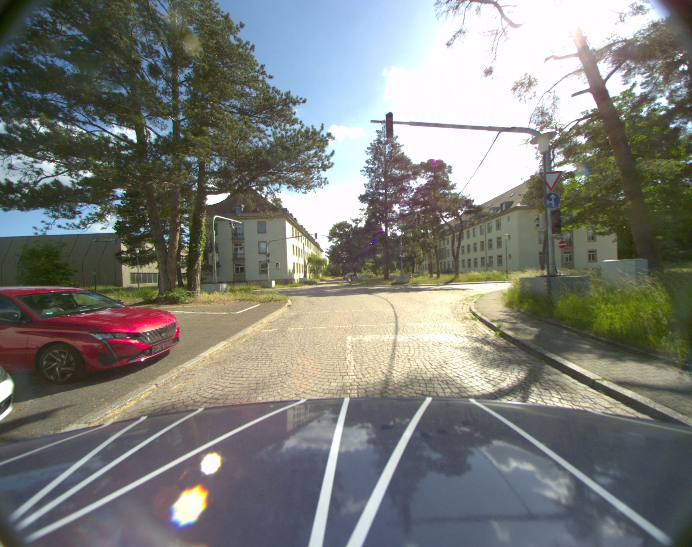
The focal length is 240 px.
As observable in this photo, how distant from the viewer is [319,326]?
26.1 feet

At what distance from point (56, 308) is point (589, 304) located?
11861mm

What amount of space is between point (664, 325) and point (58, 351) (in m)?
9.49

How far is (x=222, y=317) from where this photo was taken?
33.3ft

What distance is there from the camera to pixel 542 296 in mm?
8175

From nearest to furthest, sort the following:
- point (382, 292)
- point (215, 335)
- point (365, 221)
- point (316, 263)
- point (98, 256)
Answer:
point (215, 335)
point (382, 292)
point (365, 221)
point (98, 256)
point (316, 263)

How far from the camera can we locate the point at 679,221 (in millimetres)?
16086

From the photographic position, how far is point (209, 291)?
1786 centimetres

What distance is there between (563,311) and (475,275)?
25.8m

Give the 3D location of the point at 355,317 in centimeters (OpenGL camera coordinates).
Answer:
(30, -153, -895)

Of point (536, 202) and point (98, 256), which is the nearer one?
point (536, 202)

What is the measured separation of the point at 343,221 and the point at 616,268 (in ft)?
151

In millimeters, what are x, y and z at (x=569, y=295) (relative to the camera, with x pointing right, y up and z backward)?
(7109, -604, -7782)

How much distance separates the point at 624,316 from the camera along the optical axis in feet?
16.6

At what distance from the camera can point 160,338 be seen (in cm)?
462

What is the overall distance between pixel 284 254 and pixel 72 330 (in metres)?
38.8

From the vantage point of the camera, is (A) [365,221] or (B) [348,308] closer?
(B) [348,308]

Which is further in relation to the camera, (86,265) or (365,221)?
(86,265)

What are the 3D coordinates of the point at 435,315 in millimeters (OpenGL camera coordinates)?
(3284, -1446, -9082)

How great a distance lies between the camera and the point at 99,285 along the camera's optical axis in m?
38.9

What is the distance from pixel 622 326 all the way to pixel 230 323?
1067 cm

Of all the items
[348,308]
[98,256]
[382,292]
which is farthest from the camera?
[98,256]

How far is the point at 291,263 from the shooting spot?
43961 millimetres
